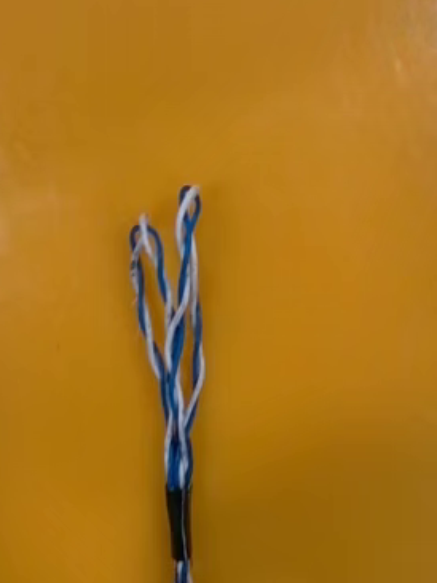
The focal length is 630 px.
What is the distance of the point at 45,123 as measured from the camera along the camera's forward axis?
0.122 meters

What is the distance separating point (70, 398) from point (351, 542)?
70 mm

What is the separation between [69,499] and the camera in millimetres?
132

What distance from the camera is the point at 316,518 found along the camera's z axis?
0.443ft

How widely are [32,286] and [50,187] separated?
0.77 inches

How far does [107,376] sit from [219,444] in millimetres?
28

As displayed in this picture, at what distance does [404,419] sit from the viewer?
0.133 meters

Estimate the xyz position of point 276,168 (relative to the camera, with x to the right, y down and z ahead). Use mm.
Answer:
(11, -23, 125)

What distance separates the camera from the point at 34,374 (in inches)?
5.05

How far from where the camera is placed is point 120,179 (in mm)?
124

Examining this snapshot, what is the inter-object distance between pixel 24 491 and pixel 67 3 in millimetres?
96

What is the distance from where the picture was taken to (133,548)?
0.135 metres

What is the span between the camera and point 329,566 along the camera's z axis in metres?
0.137

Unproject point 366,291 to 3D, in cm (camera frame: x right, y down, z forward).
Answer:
(3.0, 0.0, 12.9)

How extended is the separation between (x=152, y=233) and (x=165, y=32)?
0.036m

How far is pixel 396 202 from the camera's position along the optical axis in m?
0.127

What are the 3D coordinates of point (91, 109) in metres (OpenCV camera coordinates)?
(-0.024, -0.034, 0.122)

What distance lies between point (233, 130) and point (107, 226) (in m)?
0.030
